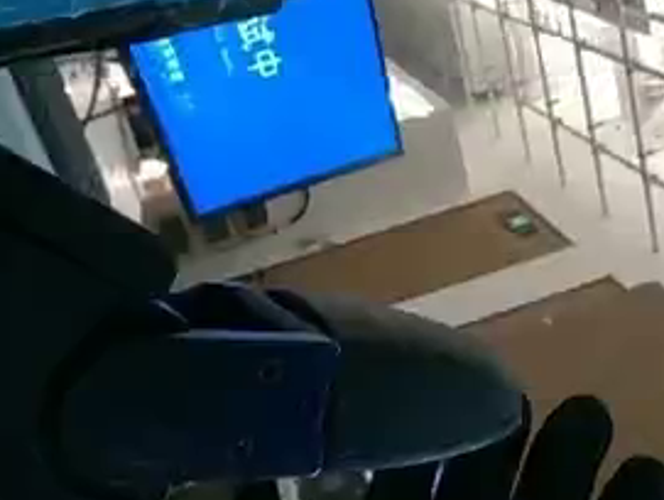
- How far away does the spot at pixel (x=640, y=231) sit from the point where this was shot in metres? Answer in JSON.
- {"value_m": 4.11}
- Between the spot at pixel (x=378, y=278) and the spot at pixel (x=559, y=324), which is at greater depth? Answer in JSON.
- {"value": "spot at pixel (x=378, y=278)"}
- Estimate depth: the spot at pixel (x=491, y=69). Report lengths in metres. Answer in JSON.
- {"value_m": 5.08}
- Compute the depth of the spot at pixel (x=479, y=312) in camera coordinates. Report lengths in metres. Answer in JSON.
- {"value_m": 3.75}
